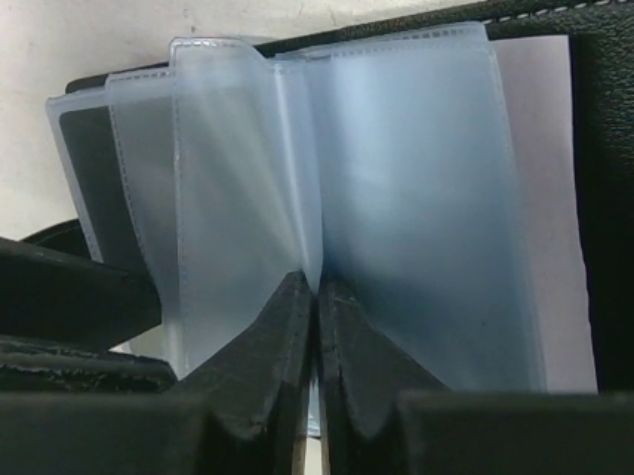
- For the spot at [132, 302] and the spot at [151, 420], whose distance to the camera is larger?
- the spot at [132, 302]
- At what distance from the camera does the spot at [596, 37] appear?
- Depth: 9.5 centimeters.
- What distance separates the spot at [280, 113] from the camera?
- Looks like 13.1 centimeters.
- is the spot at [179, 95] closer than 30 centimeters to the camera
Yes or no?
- yes
